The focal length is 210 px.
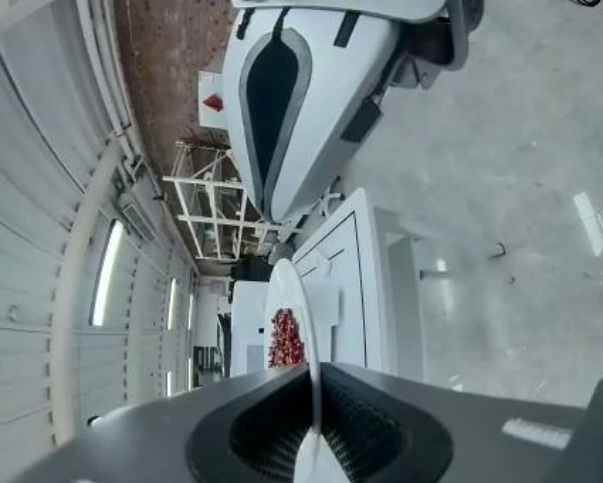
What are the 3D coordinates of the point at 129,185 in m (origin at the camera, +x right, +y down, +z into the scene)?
(-2.336, -0.798, 2.487)

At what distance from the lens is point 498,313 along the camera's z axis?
680 mm

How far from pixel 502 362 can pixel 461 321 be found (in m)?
0.28

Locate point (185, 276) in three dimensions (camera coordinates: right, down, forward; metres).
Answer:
(-2.537, 0.724, 4.333)

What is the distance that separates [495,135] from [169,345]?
17.927 feet

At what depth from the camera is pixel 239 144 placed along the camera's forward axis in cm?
11.1

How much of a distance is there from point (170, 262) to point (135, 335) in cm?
167.0

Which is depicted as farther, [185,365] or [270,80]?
[185,365]

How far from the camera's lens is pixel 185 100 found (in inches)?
75.28

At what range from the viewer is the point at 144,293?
3370mm

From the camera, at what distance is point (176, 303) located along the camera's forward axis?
13.507ft

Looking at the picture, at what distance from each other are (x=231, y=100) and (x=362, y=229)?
15.61 inches

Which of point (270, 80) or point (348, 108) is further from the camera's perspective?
point (270, 80)

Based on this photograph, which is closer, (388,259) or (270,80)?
(270,80)

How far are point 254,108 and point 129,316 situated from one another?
4122 millimetres

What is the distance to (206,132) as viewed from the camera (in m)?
2.27

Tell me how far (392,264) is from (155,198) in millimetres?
3567

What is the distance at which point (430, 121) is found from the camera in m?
1.15

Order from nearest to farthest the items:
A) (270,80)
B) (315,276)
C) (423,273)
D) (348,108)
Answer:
(348,108) < (270,80) < (315,276) < (423,273)

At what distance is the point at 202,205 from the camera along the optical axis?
3.37 m

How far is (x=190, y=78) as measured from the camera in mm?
1719

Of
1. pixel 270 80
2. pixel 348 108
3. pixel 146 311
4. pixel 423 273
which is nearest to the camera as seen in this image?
pixel 348 108

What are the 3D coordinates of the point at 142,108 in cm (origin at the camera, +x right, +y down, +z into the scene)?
(-180.3, -153.1, 194.7)
